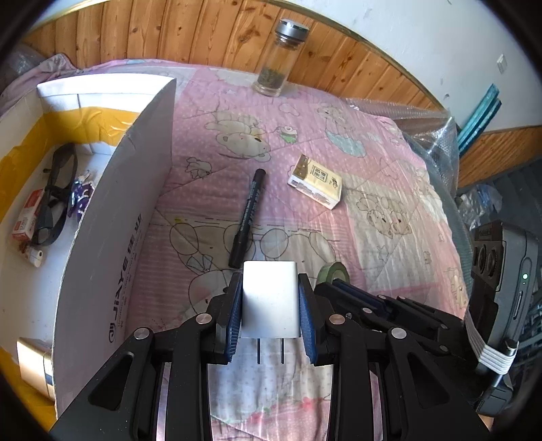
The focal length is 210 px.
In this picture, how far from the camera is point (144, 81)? 13.1 cm from the camera.
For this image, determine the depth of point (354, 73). It's about 46.3 cm away.
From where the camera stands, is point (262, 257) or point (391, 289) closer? Looks like point (262, 257).
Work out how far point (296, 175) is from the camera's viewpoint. It's 26.5 cm away.
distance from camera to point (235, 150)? 28.0 cm, roughly.
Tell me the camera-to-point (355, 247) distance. The depth is 27.1 cm.
